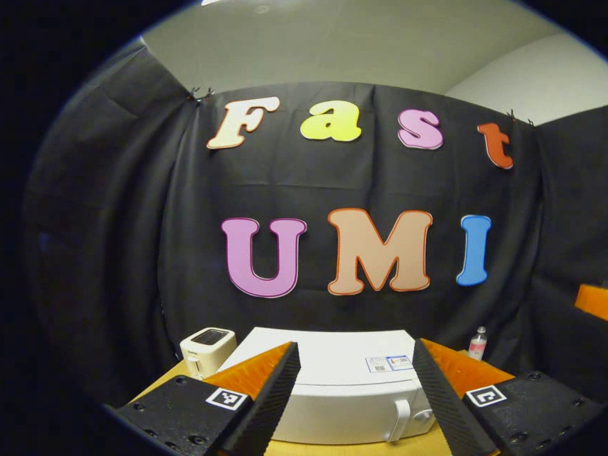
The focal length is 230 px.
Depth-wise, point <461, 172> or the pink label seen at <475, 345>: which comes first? the pink label seen at <475, 345>
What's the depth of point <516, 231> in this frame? 59 centimeters
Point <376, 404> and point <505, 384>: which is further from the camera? point <376, 404>
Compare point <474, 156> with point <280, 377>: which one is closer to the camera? point <280, 377>
